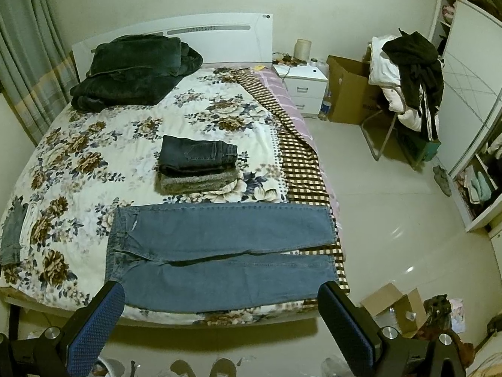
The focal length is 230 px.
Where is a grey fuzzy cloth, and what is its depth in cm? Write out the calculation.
Pixel: (190, 183)
Endpoints: (156, 184), (236, 179)
Apparent span = √((236 - 156)² + (184 - 179)²) = 80 px
Physical span ≈ 35.1 cm
Distance from the camera = focal length × physical span / apparent span = 230 × 35.1 / 80 = 100.9 cm
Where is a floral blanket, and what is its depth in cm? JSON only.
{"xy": [92, 165], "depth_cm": 107.2}
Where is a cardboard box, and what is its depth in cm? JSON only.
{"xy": [354, 97], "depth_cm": 165.4}
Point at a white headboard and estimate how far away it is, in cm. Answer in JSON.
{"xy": [225, 36], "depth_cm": 149.1}
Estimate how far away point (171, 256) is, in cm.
80.1
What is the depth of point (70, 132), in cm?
125.7
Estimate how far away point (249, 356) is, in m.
1.135
